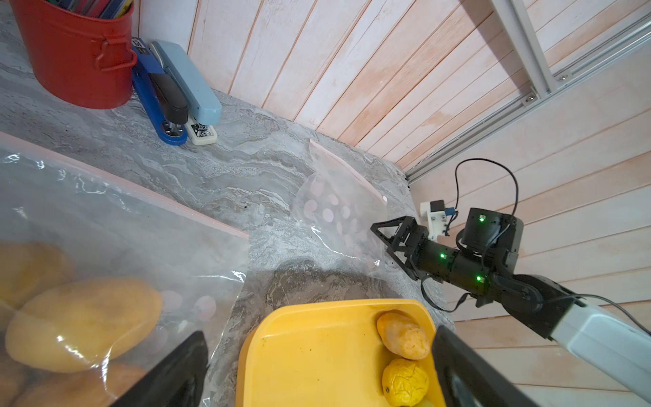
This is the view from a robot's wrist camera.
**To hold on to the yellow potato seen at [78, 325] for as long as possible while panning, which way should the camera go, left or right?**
left

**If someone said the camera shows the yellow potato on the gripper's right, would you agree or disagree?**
disagree

